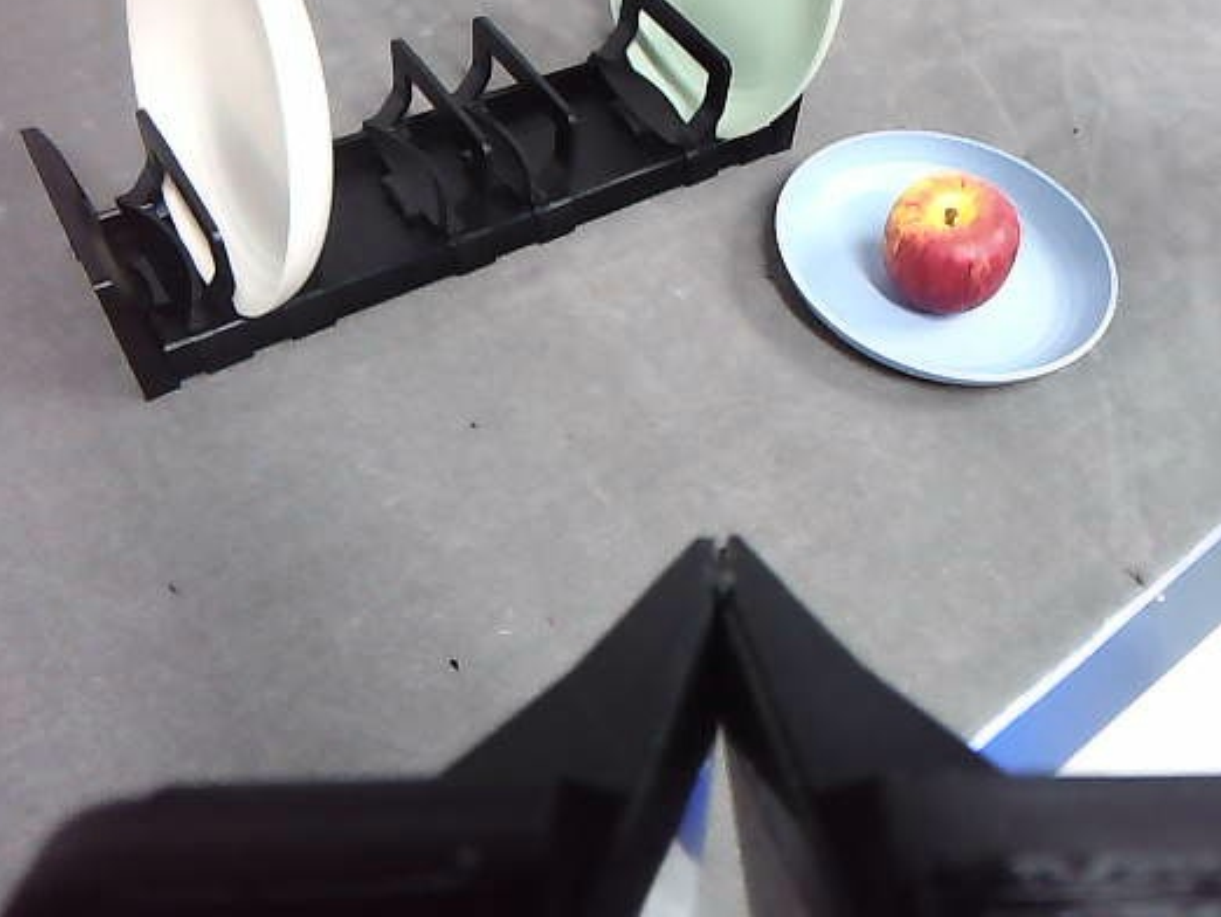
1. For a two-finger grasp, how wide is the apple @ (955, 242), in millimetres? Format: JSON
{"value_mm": 73}
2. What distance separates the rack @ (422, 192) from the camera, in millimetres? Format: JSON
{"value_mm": 591}
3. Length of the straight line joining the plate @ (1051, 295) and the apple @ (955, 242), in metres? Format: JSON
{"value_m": 0.088}
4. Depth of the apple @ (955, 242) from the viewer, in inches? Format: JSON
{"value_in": 22.5}
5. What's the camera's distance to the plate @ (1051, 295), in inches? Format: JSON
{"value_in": 24.4}
